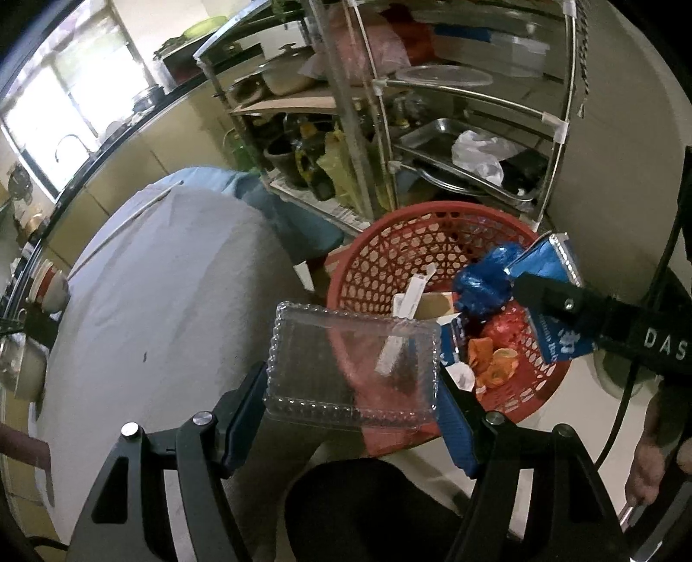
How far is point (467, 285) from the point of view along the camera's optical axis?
0.272 m

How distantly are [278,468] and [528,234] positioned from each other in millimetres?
328

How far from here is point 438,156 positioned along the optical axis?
0.471 meters

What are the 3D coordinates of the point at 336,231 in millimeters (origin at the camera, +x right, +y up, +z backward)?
(-17, 128, -514)

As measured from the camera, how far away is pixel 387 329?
106 mm

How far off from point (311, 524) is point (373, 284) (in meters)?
0.264

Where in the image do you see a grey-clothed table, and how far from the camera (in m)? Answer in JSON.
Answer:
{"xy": [173, 311], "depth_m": 0.223}

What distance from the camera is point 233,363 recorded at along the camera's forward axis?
181 mm

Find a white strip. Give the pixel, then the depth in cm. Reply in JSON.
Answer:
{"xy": [411, 298], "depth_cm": 26.0}

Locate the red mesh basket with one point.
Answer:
(415, 247)

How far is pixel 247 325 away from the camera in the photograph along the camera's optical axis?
0.199 m

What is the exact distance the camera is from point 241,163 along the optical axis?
55.60 inches

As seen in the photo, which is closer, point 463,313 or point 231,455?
point 231,455

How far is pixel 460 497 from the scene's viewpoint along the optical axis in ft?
1.674

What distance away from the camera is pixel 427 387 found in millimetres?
97

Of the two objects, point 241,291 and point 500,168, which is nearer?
point 241,291

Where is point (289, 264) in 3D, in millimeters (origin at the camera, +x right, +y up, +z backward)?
(-57, 34, -271)

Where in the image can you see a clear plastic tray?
(350, 363)

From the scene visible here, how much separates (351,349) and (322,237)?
0.394 meters

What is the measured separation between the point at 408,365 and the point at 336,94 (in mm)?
488

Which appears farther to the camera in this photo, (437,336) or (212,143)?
(212,143)
